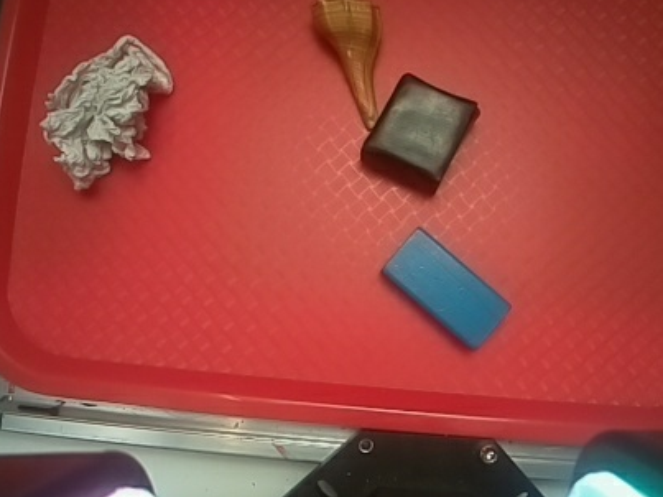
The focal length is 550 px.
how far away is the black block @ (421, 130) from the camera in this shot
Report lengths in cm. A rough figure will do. approximately 28 centimetres
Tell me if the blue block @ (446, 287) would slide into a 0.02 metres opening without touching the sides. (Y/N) N
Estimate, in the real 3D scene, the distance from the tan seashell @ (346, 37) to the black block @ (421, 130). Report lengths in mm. approximately 65 millimetres
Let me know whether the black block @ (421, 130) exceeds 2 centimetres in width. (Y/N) Y
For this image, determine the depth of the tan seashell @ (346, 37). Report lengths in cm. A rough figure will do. approximately 28 centimetres
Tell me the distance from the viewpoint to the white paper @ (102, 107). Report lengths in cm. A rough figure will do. approximately 28 centimetres
